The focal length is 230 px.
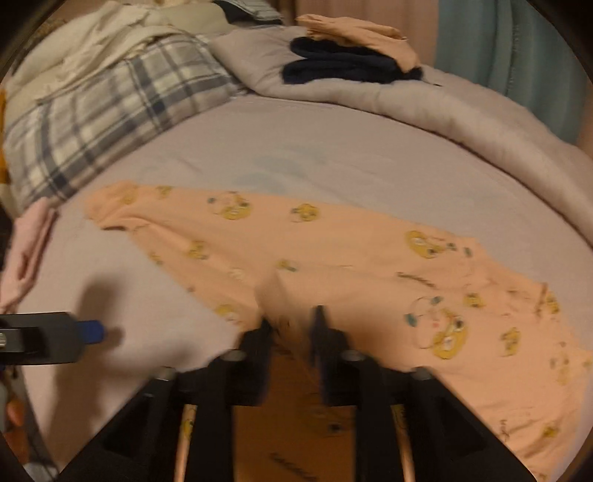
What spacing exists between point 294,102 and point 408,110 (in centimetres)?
25.0

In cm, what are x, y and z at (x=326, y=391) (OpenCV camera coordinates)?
(1.0, 4.6, 6.5)

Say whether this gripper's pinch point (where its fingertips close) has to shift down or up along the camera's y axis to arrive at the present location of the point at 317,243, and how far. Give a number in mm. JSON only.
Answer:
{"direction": "up", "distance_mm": 43}

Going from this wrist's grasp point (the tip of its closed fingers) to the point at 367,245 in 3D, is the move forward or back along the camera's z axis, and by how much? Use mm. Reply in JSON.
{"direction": "forward", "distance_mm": 37}

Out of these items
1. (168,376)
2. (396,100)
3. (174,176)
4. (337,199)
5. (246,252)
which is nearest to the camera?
(168,376)

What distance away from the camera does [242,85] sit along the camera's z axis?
49.0cm

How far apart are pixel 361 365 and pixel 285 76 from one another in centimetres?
55.5

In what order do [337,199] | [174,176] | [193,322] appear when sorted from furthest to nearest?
[174,176], [337,199], [193,322]

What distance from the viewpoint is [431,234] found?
0.162 meters

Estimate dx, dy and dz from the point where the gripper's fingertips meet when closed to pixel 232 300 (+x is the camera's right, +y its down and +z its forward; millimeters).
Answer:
(-44, -4, 22)

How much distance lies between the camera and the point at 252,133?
33.2 centimetres

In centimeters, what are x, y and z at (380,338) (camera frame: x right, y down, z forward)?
(4.6, 4.7, 11.2)

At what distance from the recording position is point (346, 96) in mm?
375

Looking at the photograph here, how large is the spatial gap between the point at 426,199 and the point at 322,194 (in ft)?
0.372

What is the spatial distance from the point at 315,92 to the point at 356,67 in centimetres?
10.8

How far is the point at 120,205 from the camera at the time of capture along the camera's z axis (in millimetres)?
226

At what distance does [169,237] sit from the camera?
0.185 m

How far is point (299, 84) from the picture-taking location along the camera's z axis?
0.409 m

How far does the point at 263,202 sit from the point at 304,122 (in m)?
0.237

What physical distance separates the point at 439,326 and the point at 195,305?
164 millimetres

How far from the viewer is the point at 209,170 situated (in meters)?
0.270

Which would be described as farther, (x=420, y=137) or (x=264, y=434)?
(x=420, y=137)

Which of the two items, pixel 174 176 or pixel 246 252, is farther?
pixel 174 176

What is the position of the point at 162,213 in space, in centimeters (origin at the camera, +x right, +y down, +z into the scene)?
(-13.4, -4.0, 20.1)

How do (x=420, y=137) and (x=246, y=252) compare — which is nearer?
(x=246, y=252)

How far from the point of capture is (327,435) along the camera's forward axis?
8.8cm

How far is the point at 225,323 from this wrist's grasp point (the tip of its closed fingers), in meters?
0.052
